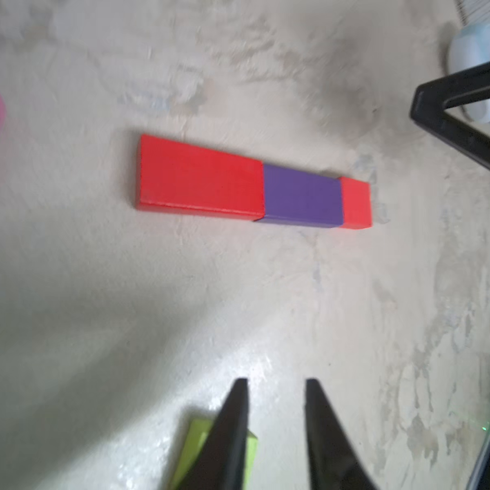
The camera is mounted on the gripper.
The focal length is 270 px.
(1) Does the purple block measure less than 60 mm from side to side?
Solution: Yes.
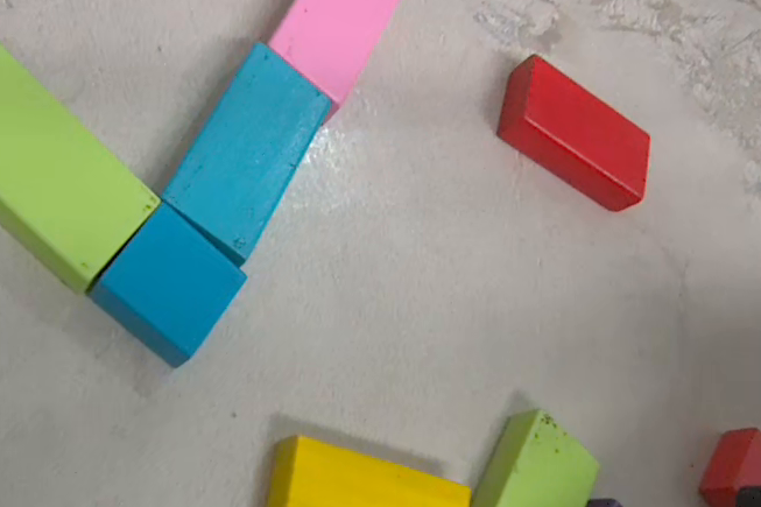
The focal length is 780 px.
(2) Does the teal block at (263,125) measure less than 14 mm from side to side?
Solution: No.
